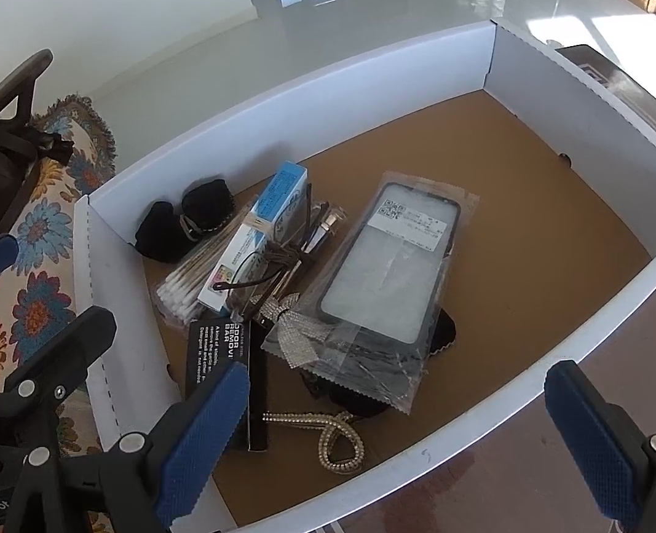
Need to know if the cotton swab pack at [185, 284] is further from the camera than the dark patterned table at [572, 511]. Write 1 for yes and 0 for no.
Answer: 1
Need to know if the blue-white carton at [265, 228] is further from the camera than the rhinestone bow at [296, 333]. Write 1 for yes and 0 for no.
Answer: 1
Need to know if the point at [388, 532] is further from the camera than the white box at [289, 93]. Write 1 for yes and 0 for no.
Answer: 0
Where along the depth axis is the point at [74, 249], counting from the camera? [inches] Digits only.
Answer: 11
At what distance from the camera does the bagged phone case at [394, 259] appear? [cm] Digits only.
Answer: 29
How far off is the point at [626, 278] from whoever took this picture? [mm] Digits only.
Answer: 274
